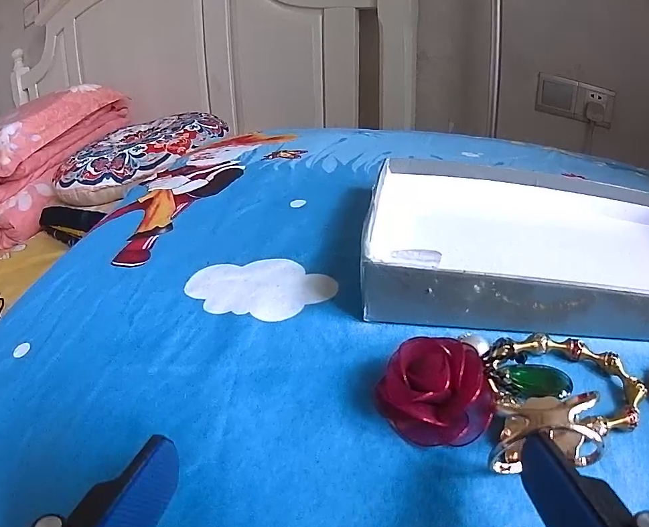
Measured from the camera, the closer of the surface at [124, 522] and the surface at [430, 481] is the surface at [124, 522].
The estimated depth of the surface at [7, 179] from the camera is 0.745 m.
Looking through the camera, the surface at [588, 12] is about 0.610 m away.
